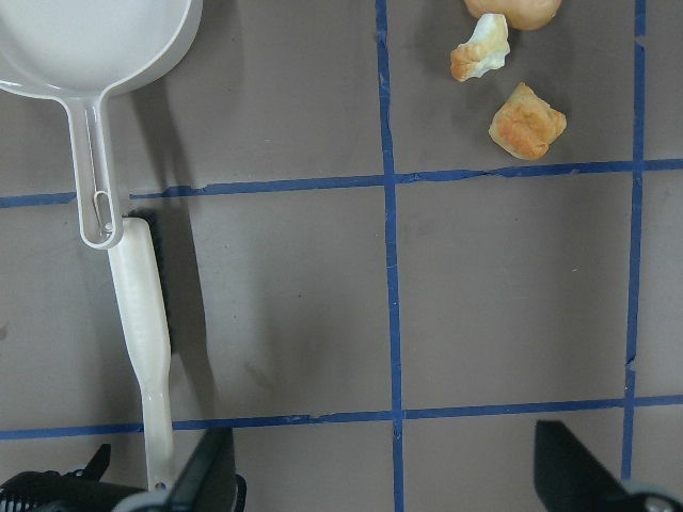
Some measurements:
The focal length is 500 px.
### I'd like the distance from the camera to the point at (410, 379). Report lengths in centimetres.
50.3 centimetres

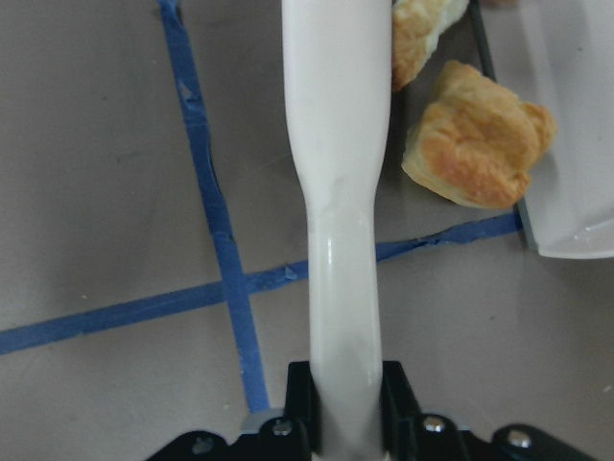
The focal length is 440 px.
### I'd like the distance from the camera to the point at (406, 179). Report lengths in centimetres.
21.6 centimetres

